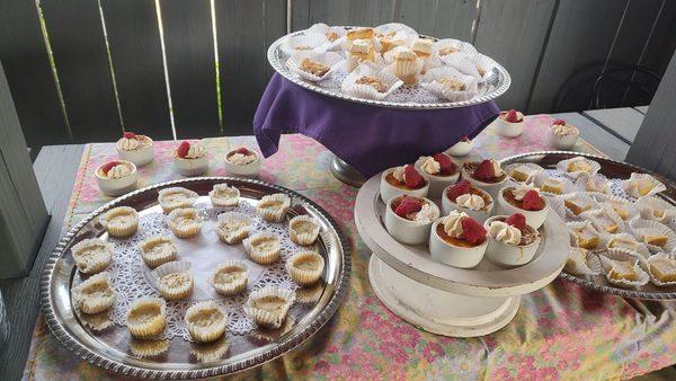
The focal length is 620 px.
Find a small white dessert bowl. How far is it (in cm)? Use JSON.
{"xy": [410, 226], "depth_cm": 76.0}
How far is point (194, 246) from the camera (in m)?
0.890
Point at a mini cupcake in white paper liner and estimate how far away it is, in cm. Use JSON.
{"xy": [366, 88], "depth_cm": 89.2}
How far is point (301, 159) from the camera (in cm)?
114.0
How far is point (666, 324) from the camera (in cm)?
85.0
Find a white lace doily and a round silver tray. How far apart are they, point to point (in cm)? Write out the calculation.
White lace doily: at (201, 268), depth ~ 85.2 cm
Round silver tray: at (486, 91), depth ~ 95.7 cm
Difference across the image ~ 49.1 cm
Depth difference = 95.7 - 85.2 = 10.5 cm
Distance = sqrt(difference across the image**2 + depth difference**2) = sqrt(49.1**2 + 10.5**2) = 50.2 cm
